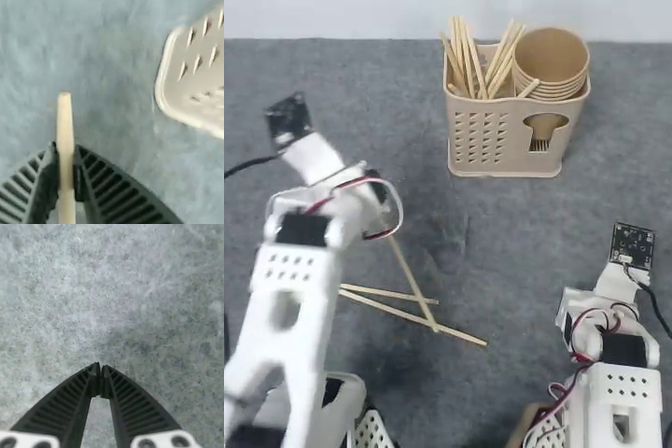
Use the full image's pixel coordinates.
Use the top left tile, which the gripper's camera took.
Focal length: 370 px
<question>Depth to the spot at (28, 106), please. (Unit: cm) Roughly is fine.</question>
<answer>23 centimetres</answer>
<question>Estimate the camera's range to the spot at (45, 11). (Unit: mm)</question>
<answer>242 millimetres</answer>
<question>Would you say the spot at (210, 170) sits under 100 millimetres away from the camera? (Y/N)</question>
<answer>N</answer>
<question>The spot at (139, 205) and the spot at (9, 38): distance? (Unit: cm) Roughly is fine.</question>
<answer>17 centimetres</answer>
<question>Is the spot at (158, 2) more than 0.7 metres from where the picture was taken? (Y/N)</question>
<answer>N</answer>
